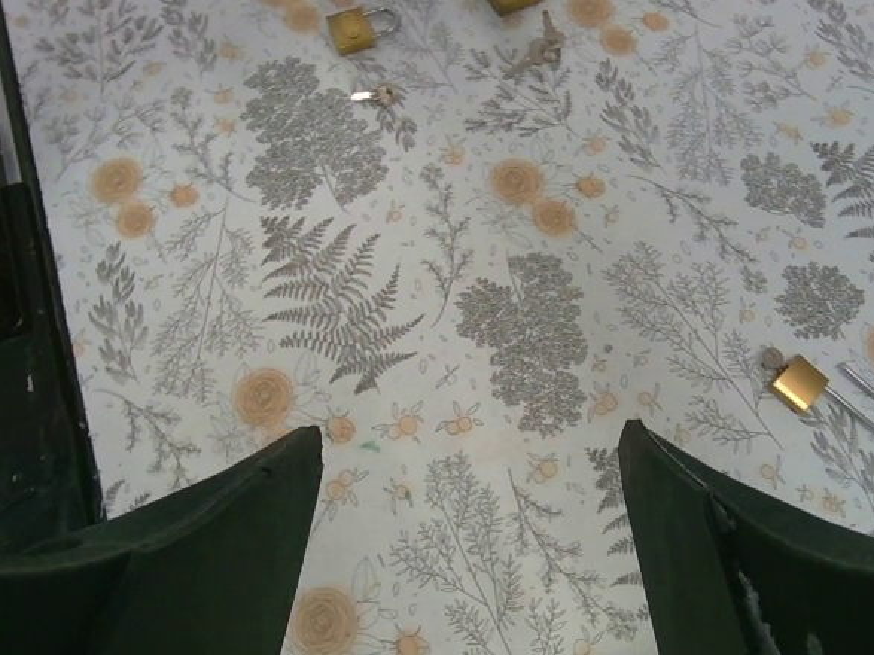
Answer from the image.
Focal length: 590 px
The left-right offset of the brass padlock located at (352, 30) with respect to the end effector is 0.101 m to the left.
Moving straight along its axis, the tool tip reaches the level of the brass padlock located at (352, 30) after 0.424 m.
